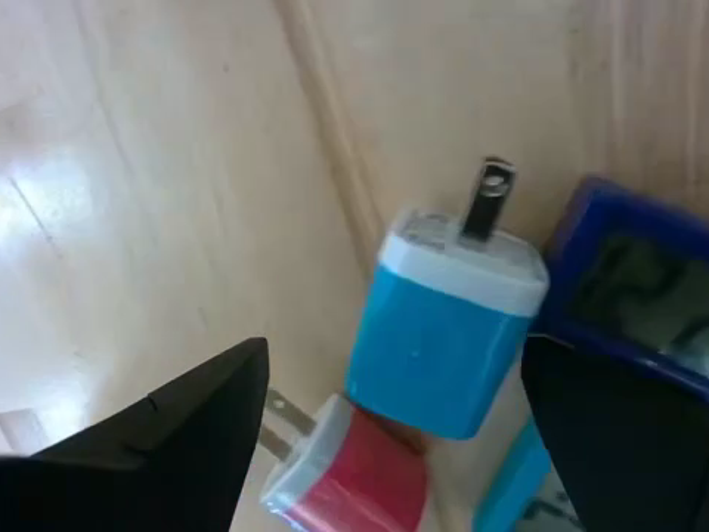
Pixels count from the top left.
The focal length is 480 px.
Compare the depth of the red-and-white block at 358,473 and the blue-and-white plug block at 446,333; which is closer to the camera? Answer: the blue-and-white plug block
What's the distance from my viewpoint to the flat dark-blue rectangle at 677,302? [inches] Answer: 4.0 in
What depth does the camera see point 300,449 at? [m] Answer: 0.125 m
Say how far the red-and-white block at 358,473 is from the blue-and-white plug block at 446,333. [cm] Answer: 5.0 cm
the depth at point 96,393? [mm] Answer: 167 mm
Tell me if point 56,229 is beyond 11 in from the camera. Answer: no
